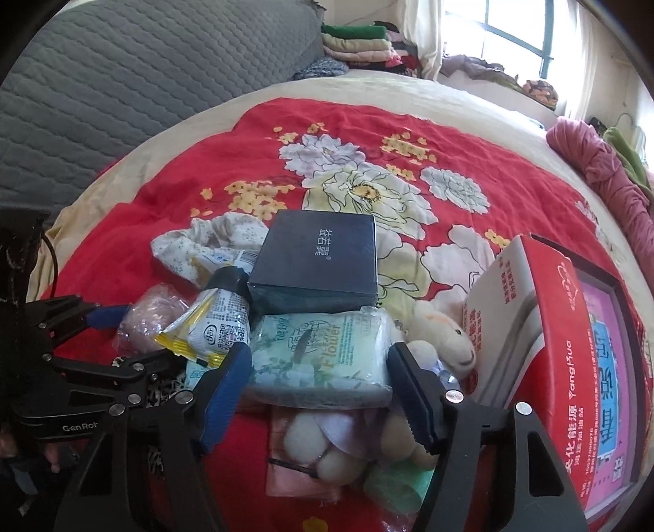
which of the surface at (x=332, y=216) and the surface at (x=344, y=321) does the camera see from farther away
the surface at (x=332, y=216)
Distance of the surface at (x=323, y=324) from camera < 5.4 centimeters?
no
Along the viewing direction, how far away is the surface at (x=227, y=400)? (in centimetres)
8.1 centimeters from the camera.
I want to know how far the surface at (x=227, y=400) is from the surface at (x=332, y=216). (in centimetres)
approx 13.9 centimeters
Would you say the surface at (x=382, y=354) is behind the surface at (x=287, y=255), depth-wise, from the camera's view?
no
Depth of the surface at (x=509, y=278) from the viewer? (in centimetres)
Maybe 12.4 centimeters.
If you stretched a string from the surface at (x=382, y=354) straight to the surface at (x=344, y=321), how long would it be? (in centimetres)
Best guess: 3.0 centimeters.
